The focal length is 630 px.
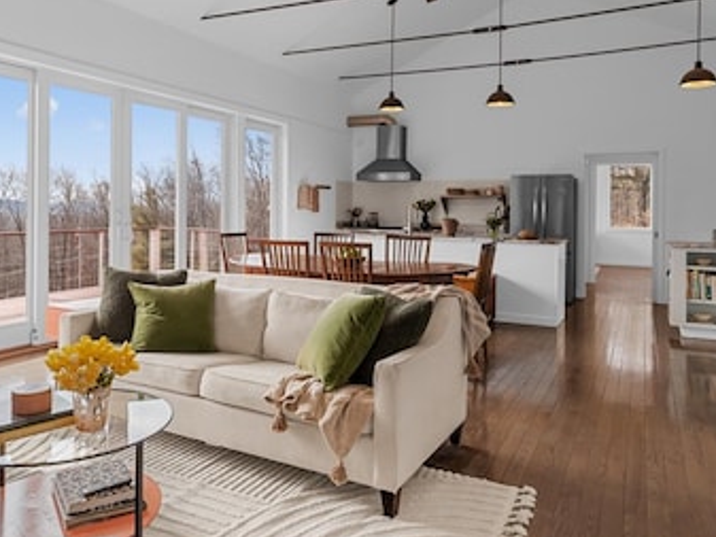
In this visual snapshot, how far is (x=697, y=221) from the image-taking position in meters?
8.65

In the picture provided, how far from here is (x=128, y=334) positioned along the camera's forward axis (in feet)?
12.0

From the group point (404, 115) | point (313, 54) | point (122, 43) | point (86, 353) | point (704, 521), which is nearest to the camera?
point (86, 353)

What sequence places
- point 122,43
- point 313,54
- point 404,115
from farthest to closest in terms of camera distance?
point 404,115 > point 313,54 > point 122,43

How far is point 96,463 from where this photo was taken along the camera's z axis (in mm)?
2574

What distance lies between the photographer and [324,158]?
9.57 metres

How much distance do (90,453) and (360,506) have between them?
120cm

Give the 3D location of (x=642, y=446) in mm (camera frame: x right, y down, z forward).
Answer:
(1524, 945, 3641)

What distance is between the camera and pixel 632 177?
12698mm

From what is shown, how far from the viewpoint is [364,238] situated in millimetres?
8093

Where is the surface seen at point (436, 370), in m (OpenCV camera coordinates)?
(0.36, 0.47, 3.08)

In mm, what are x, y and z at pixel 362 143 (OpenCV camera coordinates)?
(54, -2074, 10246)

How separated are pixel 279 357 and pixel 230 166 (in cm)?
476

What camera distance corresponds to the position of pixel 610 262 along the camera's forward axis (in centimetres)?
1330

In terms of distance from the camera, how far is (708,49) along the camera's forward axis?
27.1 feet

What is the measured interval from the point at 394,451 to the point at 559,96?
769cm

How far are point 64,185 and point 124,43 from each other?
4.77ft

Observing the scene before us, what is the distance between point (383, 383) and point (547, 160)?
24.1 ft

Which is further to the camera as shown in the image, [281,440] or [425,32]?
[425,32]

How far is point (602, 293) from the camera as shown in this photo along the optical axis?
9.70 meters

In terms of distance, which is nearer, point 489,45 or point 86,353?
point 86,353

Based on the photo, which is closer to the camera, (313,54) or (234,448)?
(234,448)

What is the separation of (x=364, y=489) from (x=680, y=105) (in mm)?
7709
